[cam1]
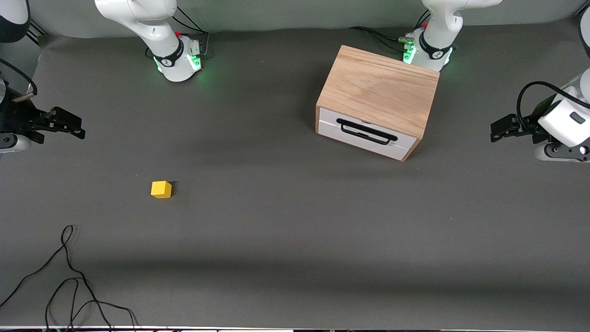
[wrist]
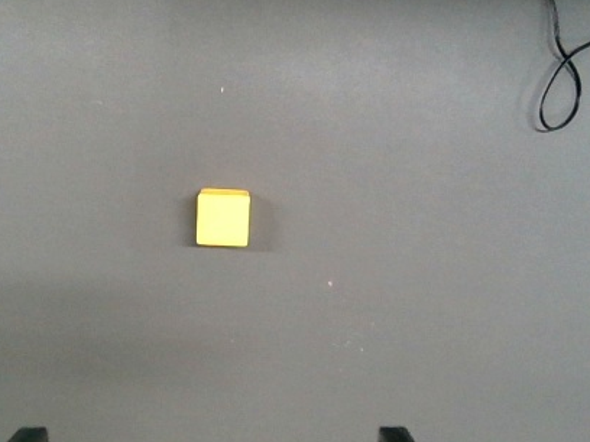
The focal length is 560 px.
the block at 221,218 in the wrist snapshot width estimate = 5.2 centimetres
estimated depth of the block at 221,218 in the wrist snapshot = 54.5 centimetres
